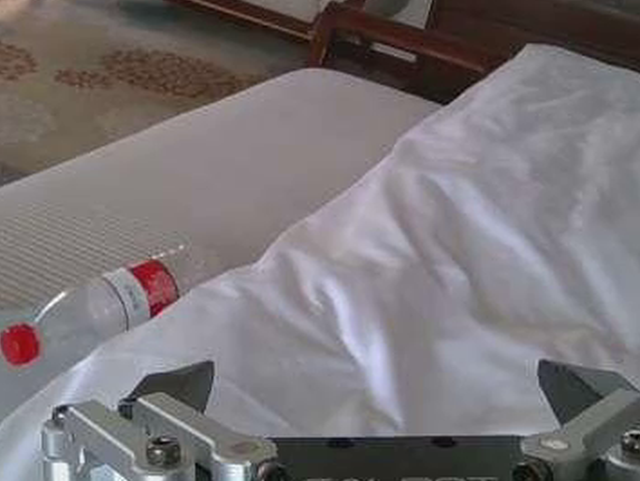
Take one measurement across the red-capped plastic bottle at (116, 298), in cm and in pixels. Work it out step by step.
Physical size ≈ 20.2 cm
Opposite edges: (9, 361), (200, 250)
Apparent size = sqrt((200 - 9)^2 + (361 - 250)^2) = 221 px
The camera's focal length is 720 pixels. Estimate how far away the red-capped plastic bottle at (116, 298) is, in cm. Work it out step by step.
Depth = focal length * physical size / apparent size = 720 * 20.2 / 221 = 65.8 cm
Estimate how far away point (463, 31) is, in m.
3.15
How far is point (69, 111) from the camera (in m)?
2.26
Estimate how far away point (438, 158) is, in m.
0.82
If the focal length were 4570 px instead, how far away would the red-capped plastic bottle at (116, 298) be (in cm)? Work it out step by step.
Depth = focal length * physical size / apparent size = 4570 * 20.2 / 221 = 417.7 cm
